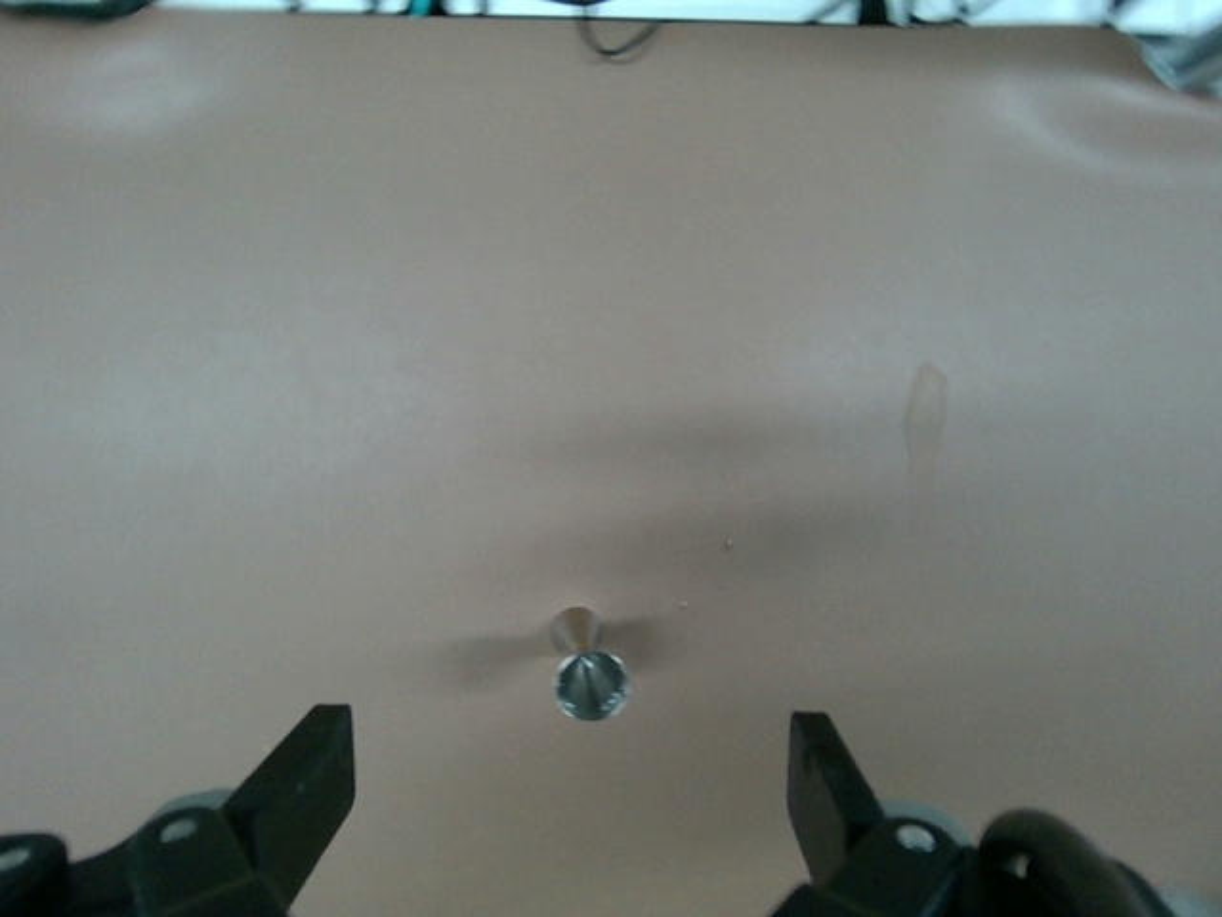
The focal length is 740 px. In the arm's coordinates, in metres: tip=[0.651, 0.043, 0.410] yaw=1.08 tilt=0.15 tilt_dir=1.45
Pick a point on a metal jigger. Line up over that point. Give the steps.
Metal jigger: pixel (592, 682)
Spot straight below the gripper: (529, 529)
Error right in the image ≈ 0.038 m
Error up in the image ≈ -0.092 m
Image right, in the arm's axes = (cos(yaw), sin(yaw)) = (cos(1.08), sin(1.08)) = (0.471, 0.882)
Image up, in the arm's axes = (-sin(yaw), cos(yaw)) = (-0.882, 0.471)
Move = error right * image right + error up * image up = 0.038 * (0.471, 0.882) + (-0.092) * (-0.882, 0.471) = (0.099, -0.010) m
New position = tip + move = (0.651, 0.043) + (0.099, -0.010) = (0.750, 0.033) m
Distance to move = sqrt(0.099^2 + (-0.010)^2) = 0.100 m
Lined up already (within 0.02 m)? 0.100 >= 0.02, so no
